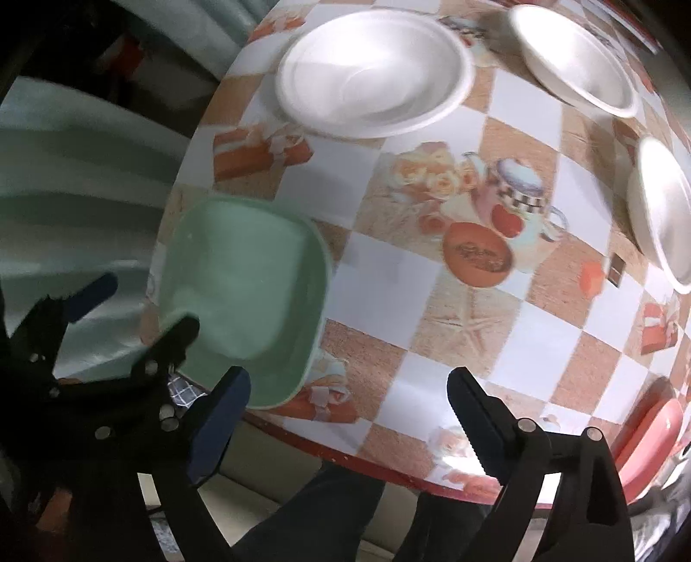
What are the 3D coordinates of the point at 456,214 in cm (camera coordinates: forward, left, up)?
(15.7, -7.1, 5.1)

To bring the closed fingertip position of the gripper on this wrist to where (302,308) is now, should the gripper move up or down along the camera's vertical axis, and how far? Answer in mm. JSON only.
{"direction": "up", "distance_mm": 28}

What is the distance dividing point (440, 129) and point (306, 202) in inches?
4.32

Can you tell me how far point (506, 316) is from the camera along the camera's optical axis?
0.153 m

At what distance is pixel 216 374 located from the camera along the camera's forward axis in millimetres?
176

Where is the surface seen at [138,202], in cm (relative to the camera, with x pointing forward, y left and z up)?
(40.8, 43.3, 19.2)

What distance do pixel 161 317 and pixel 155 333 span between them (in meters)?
0.068

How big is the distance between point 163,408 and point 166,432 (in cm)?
1.7

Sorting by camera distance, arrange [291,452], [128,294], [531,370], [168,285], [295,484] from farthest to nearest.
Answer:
[291,452] → [295,484] → [128,294] → [168,285] → [531,370]

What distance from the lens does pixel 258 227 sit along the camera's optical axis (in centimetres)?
17.5

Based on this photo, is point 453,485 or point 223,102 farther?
point 223,102

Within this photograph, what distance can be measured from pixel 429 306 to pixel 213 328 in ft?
0.518

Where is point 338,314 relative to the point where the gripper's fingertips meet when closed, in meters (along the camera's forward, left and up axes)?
(0.052, 0.007, 0.023)

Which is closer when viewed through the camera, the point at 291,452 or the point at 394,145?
the point at 394,145

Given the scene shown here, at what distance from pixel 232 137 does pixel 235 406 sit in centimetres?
21.3

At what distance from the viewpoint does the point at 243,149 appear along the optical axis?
0.617ft

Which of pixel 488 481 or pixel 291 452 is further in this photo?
pixel 291 452

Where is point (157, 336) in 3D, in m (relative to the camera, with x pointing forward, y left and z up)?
(0.227, 0.198, -0.044)

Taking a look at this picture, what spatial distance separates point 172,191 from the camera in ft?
0.691

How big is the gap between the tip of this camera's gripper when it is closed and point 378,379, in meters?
0.057

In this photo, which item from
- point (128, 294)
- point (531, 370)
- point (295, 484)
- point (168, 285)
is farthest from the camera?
point (295, 484)

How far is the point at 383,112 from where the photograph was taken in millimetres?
161

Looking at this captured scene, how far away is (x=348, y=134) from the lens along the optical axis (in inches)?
5.65

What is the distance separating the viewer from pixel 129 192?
1.231 feet

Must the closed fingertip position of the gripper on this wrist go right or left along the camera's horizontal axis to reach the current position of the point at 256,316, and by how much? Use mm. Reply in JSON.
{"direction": "left", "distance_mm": 64}

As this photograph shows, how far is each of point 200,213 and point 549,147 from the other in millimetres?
268

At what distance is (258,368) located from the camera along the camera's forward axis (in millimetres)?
182
